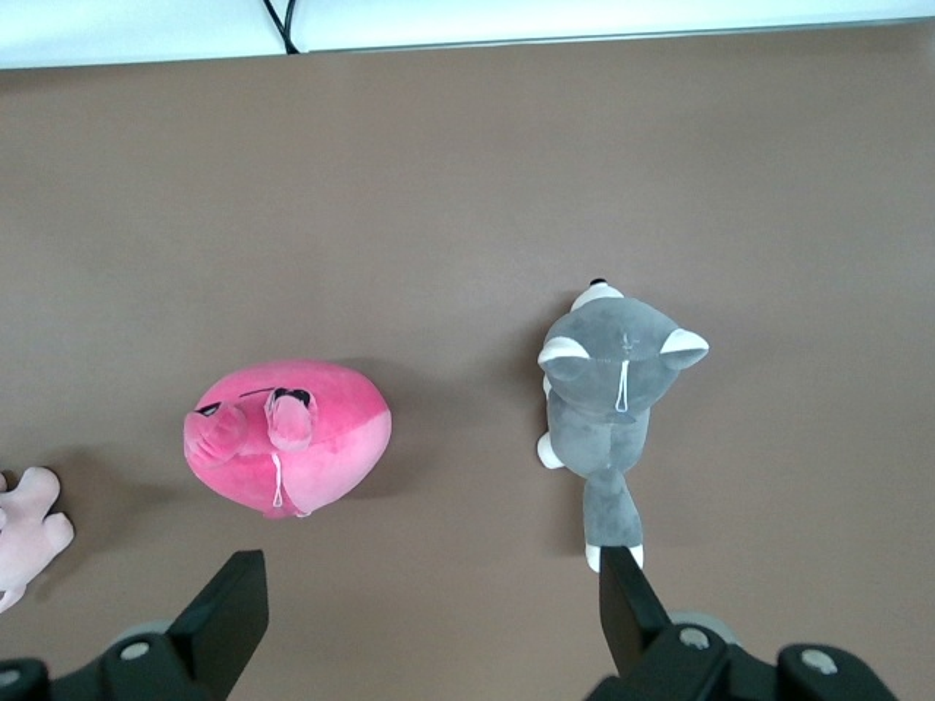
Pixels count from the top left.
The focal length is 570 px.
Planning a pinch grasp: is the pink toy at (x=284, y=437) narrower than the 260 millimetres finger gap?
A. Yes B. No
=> A. Yes
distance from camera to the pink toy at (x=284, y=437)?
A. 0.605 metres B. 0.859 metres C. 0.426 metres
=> C. 0.426 metres
